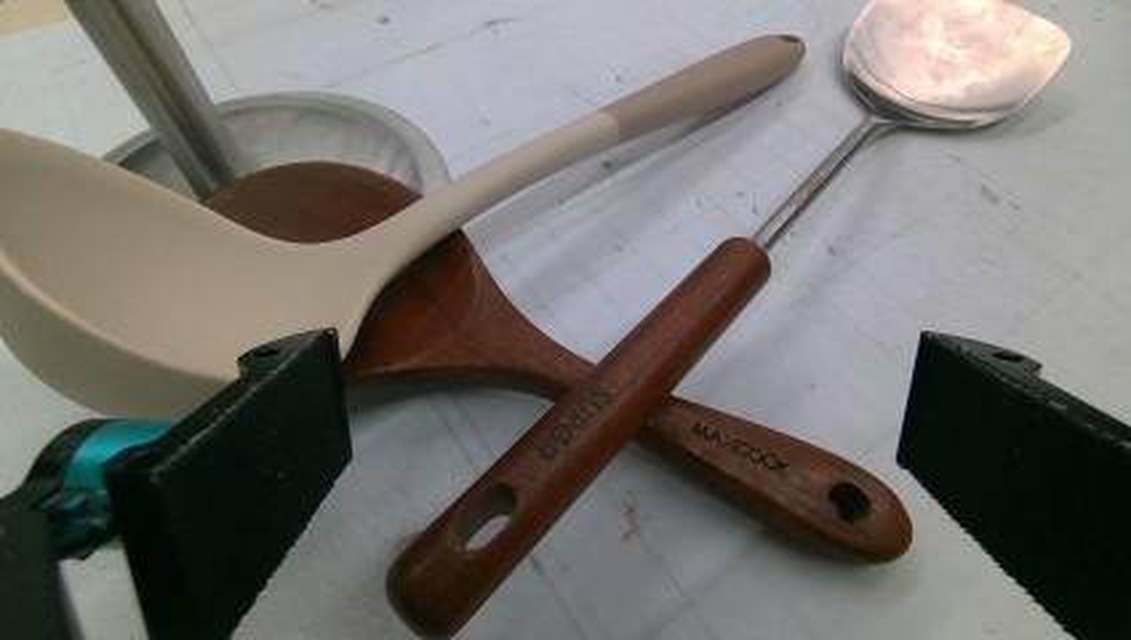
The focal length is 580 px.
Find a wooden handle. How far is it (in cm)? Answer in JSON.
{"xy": [454, 566], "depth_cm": 11.4}
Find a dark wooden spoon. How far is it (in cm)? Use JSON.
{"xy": [446, 334], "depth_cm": 15.7}
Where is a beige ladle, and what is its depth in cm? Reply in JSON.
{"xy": [148, 289], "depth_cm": 13.8}
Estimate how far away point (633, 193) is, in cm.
22.0
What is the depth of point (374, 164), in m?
0.23
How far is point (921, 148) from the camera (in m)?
0.24
